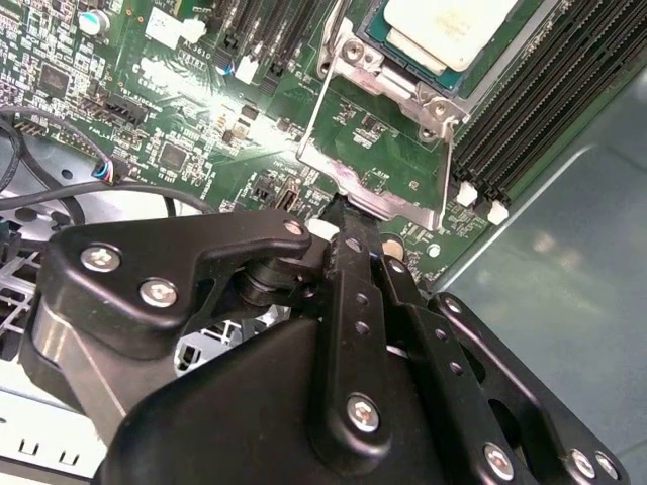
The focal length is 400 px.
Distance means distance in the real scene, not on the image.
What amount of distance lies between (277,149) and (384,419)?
0.15 metres

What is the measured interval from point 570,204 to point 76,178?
0.822 ft

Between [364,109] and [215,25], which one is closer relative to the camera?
[215,25]

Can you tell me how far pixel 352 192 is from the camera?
0.513ft

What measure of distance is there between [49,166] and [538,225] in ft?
0.83

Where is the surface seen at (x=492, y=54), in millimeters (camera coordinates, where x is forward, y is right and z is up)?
(169, 73, 80)

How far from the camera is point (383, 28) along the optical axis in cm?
16.0

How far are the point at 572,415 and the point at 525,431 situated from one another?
0.01 m

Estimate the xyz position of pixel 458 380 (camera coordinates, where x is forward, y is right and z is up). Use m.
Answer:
(0.082, 0.028, -0.029)

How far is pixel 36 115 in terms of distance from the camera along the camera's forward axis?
186 millimetres

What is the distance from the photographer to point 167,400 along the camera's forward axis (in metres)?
0.06

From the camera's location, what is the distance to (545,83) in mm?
174

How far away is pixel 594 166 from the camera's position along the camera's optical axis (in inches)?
6.98

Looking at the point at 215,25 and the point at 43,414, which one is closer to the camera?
the point at 215,25

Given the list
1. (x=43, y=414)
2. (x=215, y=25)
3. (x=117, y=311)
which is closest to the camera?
(x=117, y=311)

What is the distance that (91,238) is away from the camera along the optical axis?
7.2 centimetres

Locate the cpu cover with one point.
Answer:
[403, 205]

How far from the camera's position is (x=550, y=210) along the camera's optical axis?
0.621ft
